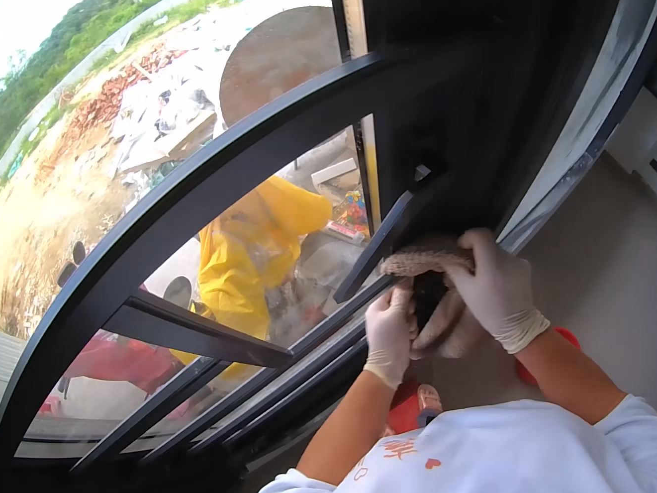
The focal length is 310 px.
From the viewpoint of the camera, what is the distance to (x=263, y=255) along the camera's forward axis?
109.0 cm

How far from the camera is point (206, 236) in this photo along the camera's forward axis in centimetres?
105.5

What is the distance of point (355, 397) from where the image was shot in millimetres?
329

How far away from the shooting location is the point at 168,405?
203mm

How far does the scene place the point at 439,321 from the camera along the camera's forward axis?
443mm

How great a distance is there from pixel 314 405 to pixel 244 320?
38.2cm

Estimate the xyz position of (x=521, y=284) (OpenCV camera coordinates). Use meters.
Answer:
(0.196, 0.037, 0.266)

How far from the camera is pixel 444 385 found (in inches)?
67.06

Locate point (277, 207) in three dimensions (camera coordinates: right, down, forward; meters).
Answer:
(-0.197, -0.151, 1.169)

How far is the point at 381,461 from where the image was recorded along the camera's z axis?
0.215m

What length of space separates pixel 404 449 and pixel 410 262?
191 mm

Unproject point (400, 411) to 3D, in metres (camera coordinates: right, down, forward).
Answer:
(0.273, 0.654, 1.058)

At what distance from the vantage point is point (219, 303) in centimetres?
90.3

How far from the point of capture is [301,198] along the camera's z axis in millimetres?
1222
